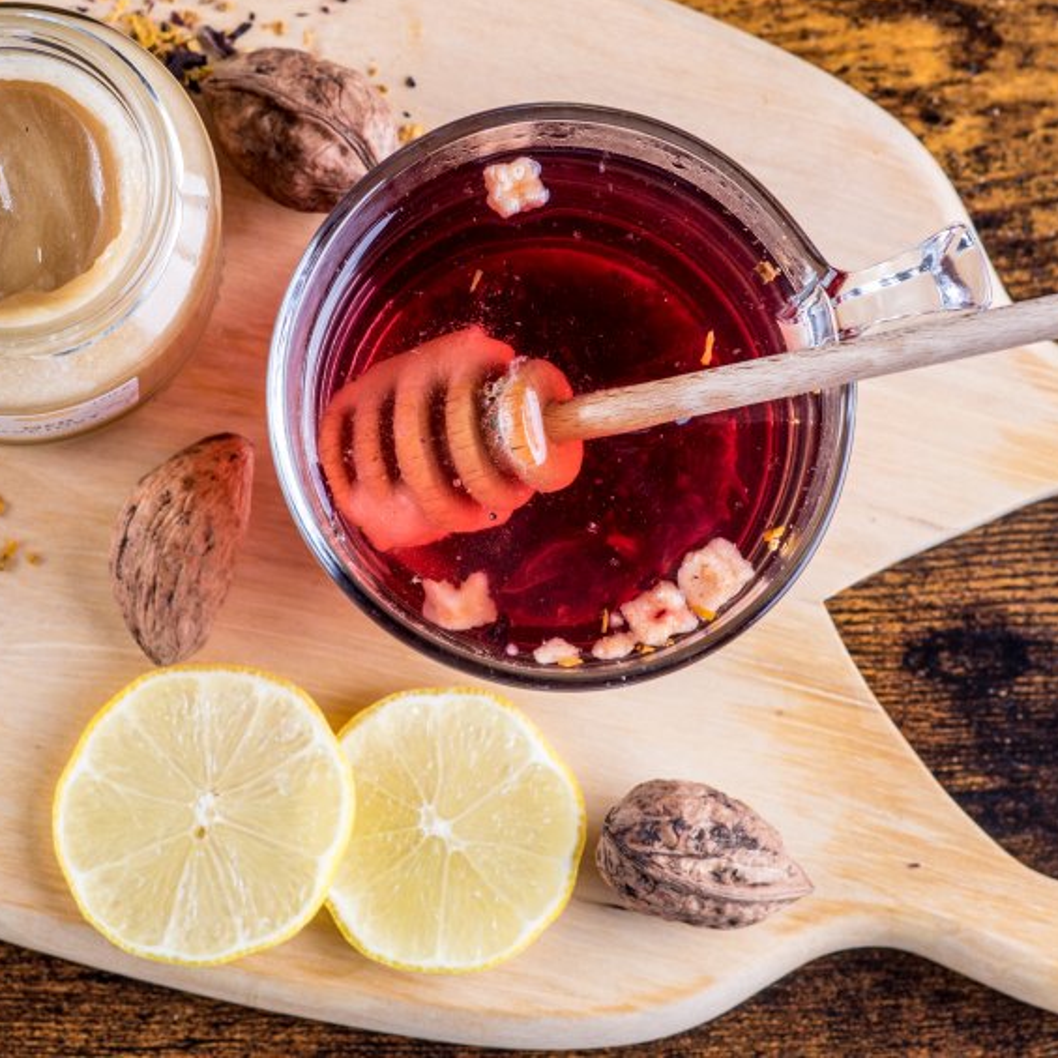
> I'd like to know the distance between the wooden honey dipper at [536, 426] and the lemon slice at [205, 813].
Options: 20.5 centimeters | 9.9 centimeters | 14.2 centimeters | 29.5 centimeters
9.9 centimeters
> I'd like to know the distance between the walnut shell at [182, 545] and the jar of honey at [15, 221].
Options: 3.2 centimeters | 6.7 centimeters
6.7 centimeters
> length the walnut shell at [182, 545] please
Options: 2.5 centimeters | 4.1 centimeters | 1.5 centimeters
4.1 centimeters
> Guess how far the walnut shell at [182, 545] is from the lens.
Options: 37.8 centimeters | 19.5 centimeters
37.8 centimeters
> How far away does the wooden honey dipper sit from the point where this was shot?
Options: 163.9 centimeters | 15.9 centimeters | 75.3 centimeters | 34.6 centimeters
34.6 centimeters
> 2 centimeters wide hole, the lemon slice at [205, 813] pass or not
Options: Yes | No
No
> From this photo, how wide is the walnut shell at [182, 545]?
2.2 centimeters.
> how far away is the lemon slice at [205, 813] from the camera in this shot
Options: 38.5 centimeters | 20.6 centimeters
38.5 centimeters
